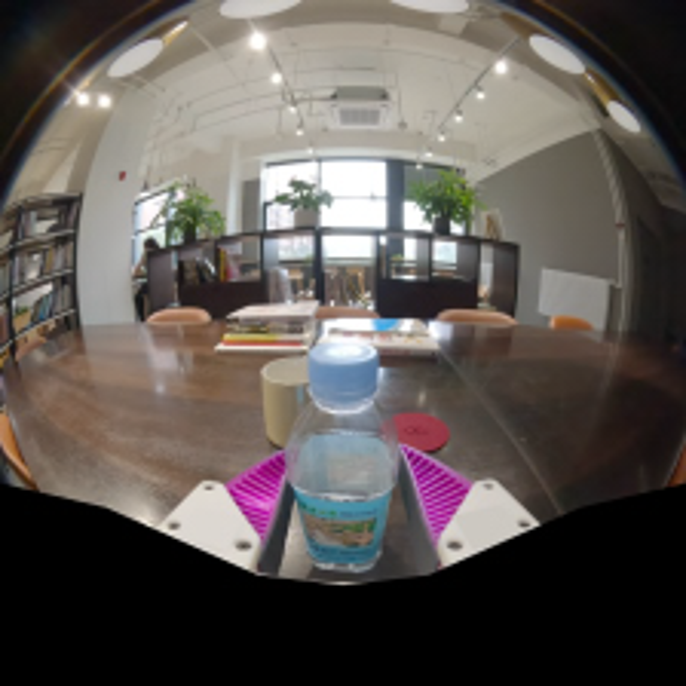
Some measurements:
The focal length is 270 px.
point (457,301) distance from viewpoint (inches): 69.7
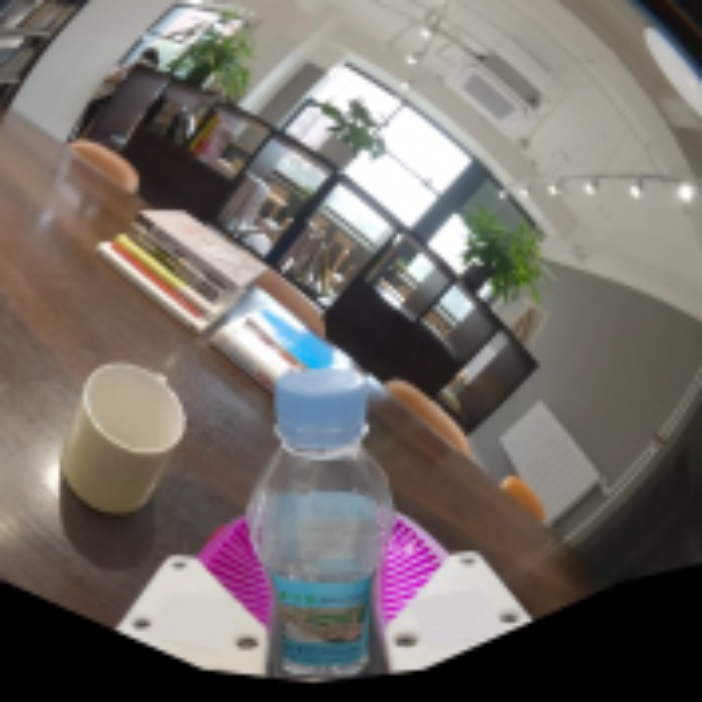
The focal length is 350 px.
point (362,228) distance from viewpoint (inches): 212.0
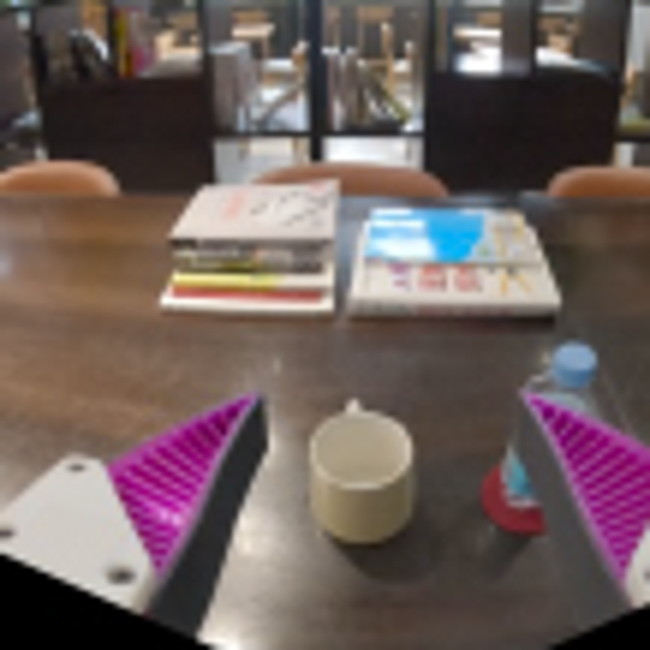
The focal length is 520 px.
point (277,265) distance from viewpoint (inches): 28.1
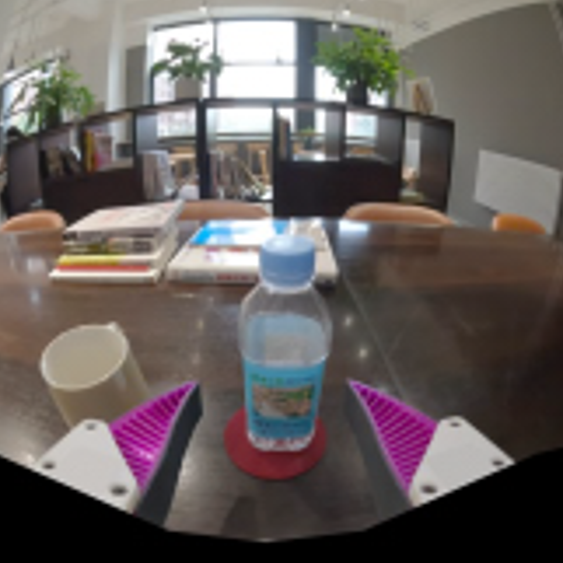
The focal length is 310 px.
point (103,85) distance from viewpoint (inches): 159.8
